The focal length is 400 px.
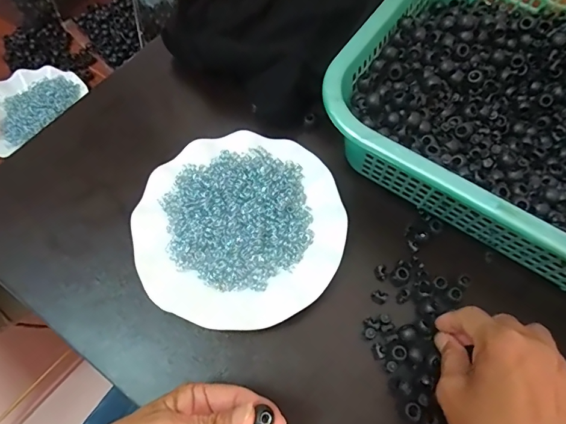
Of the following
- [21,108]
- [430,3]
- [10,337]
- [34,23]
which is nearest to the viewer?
[430,3]

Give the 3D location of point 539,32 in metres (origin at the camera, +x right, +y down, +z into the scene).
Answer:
(0.252, -0.177, 0.392)

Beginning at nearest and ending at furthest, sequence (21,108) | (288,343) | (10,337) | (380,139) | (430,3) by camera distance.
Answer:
(380,139)
(288,343)
(430,3)
(21,108)
(10,337)

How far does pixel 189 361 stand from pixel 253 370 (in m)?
0.053

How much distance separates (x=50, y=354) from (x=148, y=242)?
75.1 centimetres

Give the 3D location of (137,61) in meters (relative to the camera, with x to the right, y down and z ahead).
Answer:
(-0.169, -0.175, 0.464)

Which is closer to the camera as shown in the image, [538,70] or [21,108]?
[538,70]

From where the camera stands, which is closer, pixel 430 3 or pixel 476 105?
pixel 476 105

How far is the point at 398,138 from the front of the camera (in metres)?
0.346

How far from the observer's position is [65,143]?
0.410m

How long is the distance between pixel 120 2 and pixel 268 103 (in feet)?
1.791

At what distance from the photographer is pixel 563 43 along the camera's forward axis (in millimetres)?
388

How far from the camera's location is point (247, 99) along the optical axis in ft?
1.395

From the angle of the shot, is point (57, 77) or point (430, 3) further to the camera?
point (57, 77)

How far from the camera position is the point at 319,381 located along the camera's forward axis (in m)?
0.333

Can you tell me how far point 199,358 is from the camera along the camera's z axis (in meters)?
0.330

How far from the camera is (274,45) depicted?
40.8cm

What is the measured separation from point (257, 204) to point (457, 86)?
0.730 feet

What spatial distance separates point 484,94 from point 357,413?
316mm

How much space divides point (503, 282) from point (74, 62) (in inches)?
29.54

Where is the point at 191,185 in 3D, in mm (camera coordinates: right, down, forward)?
(-86, -25, 373)

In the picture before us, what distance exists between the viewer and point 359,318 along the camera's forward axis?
1.156 ft

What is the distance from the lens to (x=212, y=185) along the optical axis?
372 mm
